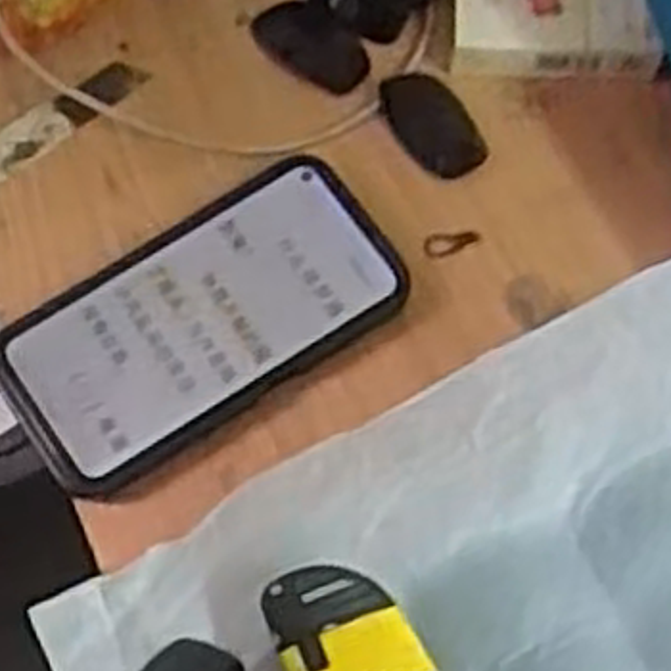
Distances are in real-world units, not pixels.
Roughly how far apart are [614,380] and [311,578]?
10.8 centimetres

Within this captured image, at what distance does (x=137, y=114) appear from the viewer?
0.613 metres

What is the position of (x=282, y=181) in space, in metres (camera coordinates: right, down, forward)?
(-0.022, -0.064, 0.586)

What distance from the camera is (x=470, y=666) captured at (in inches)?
16.24

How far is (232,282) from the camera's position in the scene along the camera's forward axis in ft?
1.868

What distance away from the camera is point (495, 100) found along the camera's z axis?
618 millimetres

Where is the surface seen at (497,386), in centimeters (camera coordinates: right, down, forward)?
(4.8, 1.5, 41.3)

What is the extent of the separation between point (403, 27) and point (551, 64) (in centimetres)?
6.6

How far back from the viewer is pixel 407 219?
602 millimetres

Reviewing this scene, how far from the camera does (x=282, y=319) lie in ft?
1.839

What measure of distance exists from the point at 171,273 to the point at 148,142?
0.229ft

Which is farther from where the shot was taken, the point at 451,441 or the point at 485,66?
the point at 485,66

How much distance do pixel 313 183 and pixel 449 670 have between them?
0.243 metres

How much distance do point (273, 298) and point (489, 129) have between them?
0.128 metres

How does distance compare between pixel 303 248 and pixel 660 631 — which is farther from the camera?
pixel 303 248

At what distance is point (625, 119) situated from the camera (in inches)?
24.53

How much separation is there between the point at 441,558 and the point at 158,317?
0.194 m

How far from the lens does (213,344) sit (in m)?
0.558

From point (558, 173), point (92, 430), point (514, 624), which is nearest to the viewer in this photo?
point (514, 624)

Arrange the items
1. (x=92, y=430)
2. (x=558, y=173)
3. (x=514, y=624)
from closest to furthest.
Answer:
(x=514, y=624)
(x=92, y=430)
(x=558, y=173)

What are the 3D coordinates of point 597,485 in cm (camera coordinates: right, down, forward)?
(7.9, 4.5, 41.9)

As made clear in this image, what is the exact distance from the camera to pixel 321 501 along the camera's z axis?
1.375 ft

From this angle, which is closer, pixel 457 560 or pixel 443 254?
pixel 457 560
